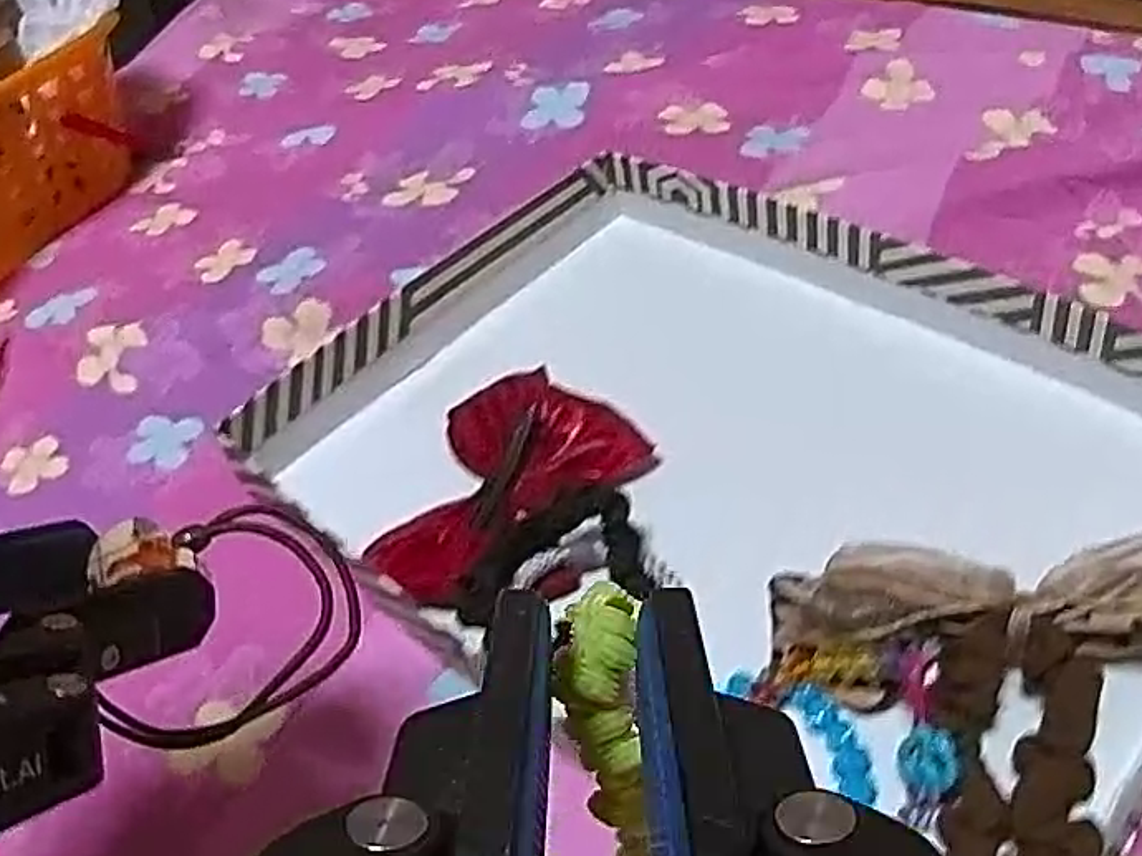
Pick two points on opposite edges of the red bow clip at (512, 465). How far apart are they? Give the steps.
Actual span ≈ 9.9 cm
Opposite edges: (371, 564), (602, 403)
Apparent span = sqrt((602 - 371)^2 + (564 - 403)^2) = 282 px
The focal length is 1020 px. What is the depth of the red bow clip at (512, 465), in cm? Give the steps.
Depth = focal length * actual span / apparent span = 1020 * 9.9 / 282 = 35.8 cm
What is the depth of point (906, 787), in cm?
24.9
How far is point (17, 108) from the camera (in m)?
0.555
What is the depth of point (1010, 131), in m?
0.497
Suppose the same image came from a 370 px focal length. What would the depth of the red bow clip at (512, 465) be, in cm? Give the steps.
Depth = focal length * actual span / apparent span = 370 * 9.9 / 282 = 13.0 cm
